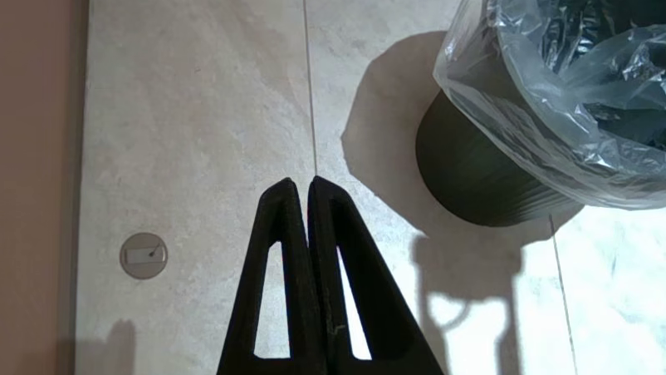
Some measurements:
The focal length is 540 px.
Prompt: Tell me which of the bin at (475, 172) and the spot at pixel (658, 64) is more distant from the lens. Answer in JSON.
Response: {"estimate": "bin at (475, 172)"}

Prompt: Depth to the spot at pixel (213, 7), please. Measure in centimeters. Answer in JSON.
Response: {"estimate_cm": 74.9}

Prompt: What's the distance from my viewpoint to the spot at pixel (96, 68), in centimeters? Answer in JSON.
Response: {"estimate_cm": 68.8}

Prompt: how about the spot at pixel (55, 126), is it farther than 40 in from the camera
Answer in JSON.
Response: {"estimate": false}

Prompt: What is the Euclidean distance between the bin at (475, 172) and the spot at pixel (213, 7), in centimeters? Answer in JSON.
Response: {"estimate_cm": 41.7}

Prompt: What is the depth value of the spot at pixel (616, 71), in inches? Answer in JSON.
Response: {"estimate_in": 21.8}

